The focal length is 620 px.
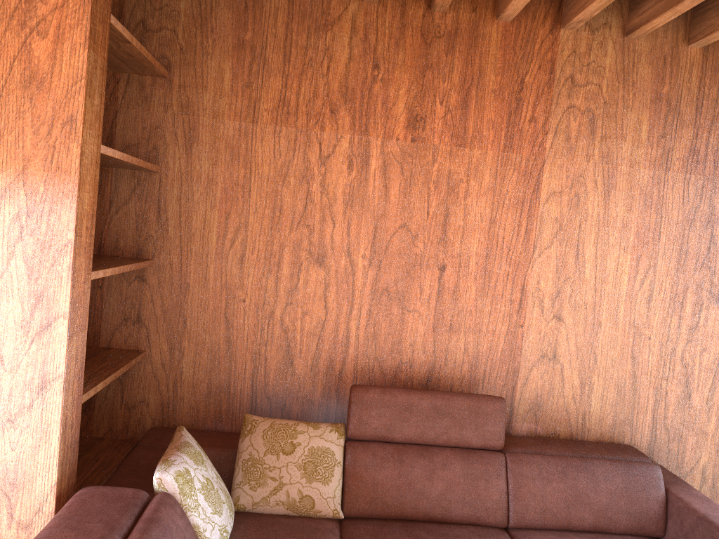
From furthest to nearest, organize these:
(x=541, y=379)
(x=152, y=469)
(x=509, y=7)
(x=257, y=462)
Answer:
1. (x=541, y=379)
2. (x=509, y=7)
3. (x=257, y=462)
4. (x=152, y=469)

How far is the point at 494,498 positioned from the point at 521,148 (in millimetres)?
1420

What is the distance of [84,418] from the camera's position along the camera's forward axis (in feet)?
8.44

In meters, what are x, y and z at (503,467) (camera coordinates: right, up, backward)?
(0.52, -0.76, -2.42)

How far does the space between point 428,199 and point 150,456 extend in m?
1.47

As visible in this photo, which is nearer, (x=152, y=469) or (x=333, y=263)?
(x=152, y=469)

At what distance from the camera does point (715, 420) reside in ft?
9.16

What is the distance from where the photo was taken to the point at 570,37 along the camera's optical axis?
103 inches

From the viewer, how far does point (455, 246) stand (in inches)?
104

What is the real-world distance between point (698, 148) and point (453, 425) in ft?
5.25

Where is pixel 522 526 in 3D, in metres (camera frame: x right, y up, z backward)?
(0.57, -0.96, -2.35)

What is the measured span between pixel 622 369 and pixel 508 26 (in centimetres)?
156

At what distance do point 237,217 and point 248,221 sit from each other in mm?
49

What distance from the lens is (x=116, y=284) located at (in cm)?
254

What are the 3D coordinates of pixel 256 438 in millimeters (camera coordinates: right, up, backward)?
(-424, -619, -2333)

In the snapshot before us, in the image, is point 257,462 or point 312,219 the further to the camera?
point 312,219

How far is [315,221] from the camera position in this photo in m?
2.59

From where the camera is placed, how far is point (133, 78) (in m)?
2.49

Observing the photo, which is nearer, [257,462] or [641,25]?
[257,462]

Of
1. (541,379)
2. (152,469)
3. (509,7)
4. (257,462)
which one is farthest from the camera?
(541,379)

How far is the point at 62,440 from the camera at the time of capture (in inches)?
69.0

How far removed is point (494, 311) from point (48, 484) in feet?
5.79

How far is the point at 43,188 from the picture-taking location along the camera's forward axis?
1.69 m
